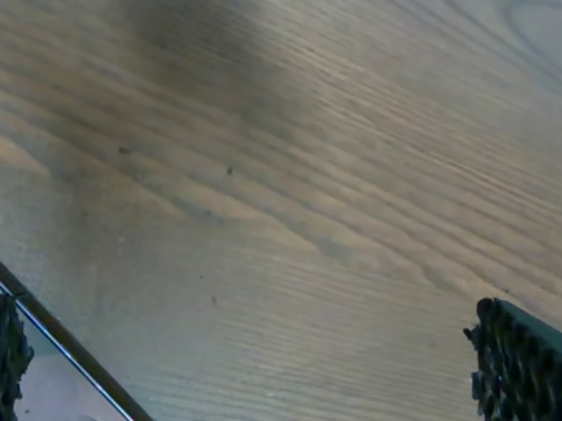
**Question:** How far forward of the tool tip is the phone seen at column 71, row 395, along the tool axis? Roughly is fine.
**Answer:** Something like 9 cm.

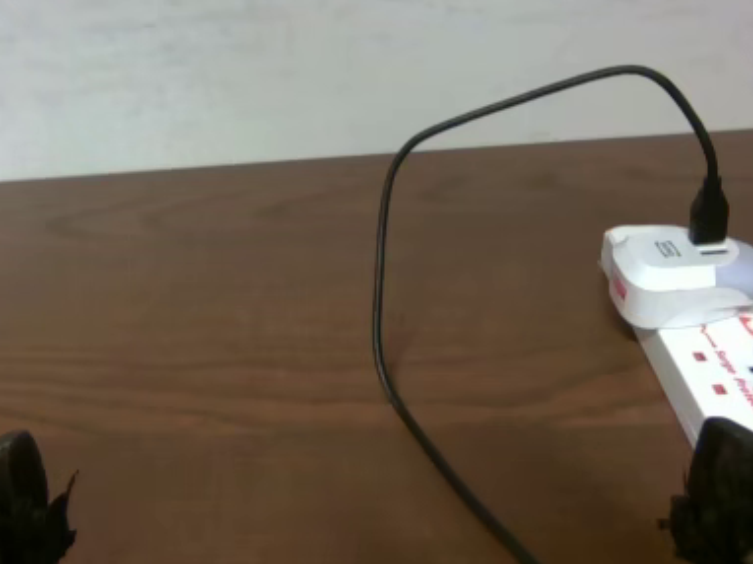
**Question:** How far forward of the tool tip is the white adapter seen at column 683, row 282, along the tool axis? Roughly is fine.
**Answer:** Something like 21 cm.

